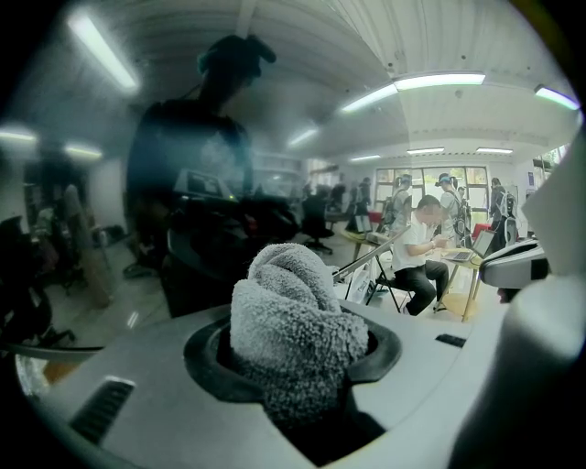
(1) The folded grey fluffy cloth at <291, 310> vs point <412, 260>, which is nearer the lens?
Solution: the folded grey fluffy cloth at <291, 310>
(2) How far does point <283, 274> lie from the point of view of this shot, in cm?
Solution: 9.0 centimeters
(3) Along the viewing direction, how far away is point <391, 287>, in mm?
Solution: 1169 millimeters
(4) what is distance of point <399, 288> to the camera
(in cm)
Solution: 108.8 centimeters
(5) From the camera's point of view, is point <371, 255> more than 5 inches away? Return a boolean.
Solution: true
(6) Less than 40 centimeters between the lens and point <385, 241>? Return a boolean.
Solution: true
